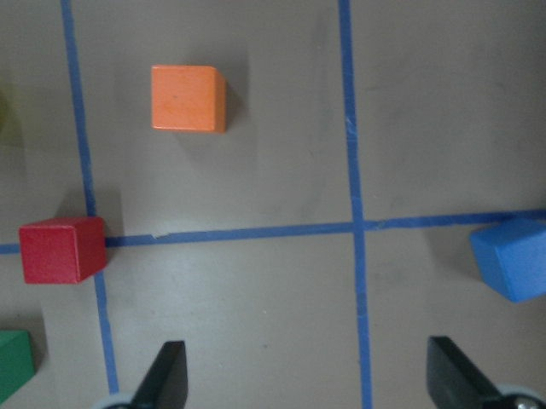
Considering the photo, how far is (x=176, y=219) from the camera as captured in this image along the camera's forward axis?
36.6 centimetres

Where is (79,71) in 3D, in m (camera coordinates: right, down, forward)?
(-0.174, -0.119, 0.353)

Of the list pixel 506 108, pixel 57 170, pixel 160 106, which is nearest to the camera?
pixel 160 106

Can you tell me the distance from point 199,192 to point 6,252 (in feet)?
0.647

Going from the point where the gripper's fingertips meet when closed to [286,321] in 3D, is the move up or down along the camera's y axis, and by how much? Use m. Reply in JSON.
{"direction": "down", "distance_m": 0.053}

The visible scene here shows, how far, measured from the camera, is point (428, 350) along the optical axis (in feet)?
0.474

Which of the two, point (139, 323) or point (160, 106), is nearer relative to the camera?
point (160, 106)

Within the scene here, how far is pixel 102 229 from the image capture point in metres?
0.367

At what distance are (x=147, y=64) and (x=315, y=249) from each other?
223 millimetres

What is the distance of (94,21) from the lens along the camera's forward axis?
13.67 inches

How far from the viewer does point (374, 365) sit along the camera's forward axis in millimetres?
375

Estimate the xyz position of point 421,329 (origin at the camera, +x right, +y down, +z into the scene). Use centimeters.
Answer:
(13.6, 11.6, 36.9)

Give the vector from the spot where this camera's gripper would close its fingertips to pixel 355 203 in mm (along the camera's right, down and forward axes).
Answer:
(61, -59, 197)

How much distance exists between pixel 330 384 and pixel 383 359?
2.21 inches

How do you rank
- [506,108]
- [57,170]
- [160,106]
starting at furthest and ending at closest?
[57,170] → [506,108] → [160,106]

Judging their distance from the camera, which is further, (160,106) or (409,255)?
(409,255)

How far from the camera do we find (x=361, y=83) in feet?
1.130

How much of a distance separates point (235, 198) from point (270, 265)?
0.228ft

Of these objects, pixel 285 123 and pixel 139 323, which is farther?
pixel 139 323

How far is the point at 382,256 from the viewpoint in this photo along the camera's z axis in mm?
362

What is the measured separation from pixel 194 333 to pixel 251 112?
0.704ft

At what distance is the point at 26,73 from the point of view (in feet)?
1.165

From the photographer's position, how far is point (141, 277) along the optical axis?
37.5cm

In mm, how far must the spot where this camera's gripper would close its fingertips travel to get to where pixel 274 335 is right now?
226

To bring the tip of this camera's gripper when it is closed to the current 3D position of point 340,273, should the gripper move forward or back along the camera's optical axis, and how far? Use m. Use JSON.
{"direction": "forward", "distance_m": 0.206}

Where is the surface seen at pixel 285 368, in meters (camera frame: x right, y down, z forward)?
(0.010, 0.157, 0.380)

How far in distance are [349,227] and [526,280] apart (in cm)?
14.4
